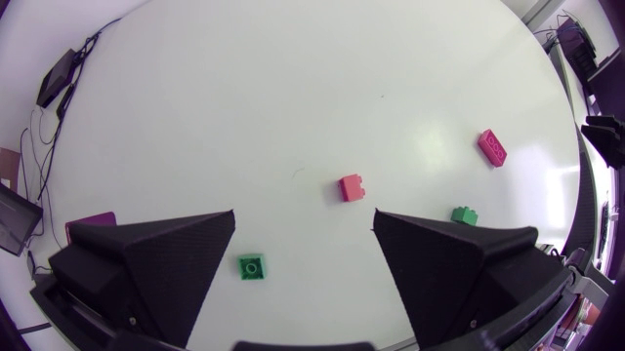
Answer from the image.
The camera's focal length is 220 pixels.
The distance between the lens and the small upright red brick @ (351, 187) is 26 centimetres.
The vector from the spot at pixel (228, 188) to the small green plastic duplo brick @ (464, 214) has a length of 34 centimetres.
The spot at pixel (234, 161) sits 30 centimetres from the camera.
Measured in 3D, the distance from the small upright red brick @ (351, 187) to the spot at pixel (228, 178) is 17 centimetres.
